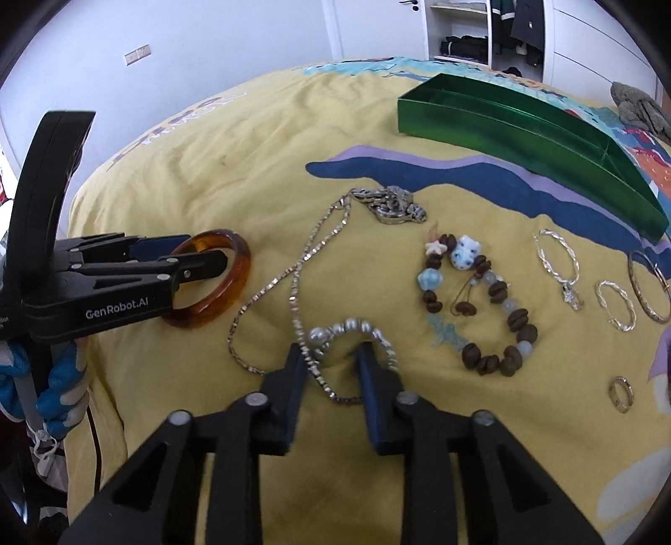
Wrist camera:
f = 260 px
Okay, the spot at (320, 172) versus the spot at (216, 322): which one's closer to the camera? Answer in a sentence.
I'd say the spot at (216, 322).
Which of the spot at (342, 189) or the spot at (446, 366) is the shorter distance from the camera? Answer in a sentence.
The closer one is the spot at (446, 366).
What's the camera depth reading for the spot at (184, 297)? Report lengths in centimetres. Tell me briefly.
14.3 centimeters from the camera.
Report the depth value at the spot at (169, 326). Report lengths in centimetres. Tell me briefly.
12.9 centimeters.
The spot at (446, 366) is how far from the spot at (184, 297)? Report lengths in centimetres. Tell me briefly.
Straight line: 15.0 centimeters.
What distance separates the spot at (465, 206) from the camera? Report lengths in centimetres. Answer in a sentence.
That's 13.9 centimeters.
